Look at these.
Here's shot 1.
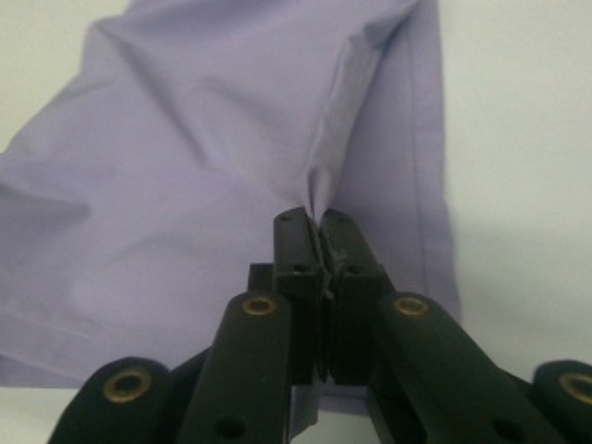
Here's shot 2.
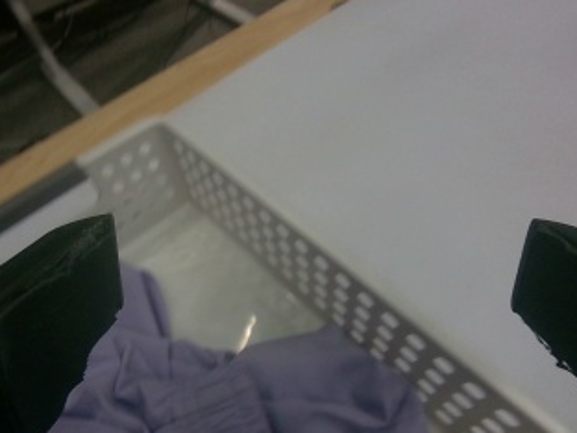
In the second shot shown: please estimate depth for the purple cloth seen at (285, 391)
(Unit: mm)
about 223 mm
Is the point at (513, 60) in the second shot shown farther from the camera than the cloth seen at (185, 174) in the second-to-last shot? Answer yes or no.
yes
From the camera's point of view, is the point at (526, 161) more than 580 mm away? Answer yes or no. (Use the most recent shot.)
no
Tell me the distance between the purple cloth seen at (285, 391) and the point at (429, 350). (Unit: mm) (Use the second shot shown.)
about 84 mm
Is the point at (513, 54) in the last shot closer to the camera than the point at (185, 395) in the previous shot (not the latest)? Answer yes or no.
no
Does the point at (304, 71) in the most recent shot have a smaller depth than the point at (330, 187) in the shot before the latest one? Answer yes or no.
no
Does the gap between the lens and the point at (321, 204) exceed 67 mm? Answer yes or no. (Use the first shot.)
yes
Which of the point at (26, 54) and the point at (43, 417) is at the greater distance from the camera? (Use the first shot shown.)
the point at (26, 54)
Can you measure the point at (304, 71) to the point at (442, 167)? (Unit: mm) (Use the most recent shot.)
about 187 mm
